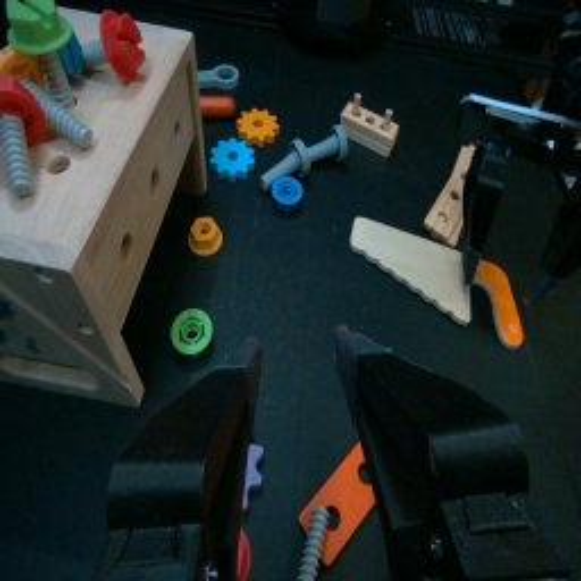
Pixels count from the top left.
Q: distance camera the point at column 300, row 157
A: approximately 32.7 cm
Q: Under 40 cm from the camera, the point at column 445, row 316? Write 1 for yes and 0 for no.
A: 1
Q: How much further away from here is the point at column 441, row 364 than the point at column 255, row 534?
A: approximately 5.8 cm
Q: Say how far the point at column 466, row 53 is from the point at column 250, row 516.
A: approximately 48.8 cm
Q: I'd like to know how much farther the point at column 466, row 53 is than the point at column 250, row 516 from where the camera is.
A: approximately 25.1 cm
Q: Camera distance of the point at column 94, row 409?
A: approximately 23.0 cm
